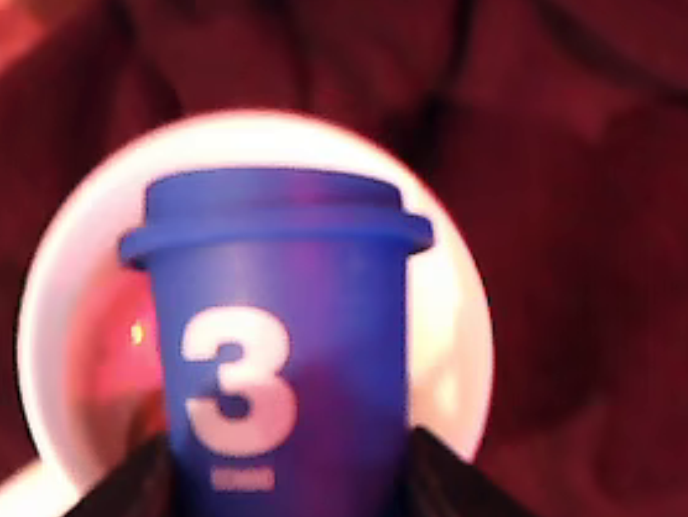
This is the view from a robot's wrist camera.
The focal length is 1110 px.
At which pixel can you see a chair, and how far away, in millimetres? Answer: I don't see a chair.
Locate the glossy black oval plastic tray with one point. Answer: I don't see the glossy black oval plastic tray anywhere in the frame.
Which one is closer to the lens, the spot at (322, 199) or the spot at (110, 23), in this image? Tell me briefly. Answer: The spot at (322, 199) is in front.
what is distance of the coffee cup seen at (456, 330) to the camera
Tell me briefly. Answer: About 201 millimetres.
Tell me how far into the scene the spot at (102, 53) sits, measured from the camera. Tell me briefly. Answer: Roughly 267 millimetres.
